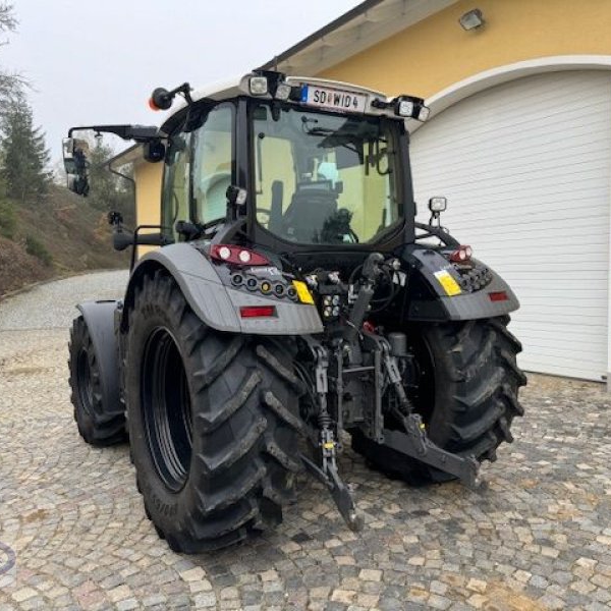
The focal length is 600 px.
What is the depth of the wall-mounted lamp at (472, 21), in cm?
737.5
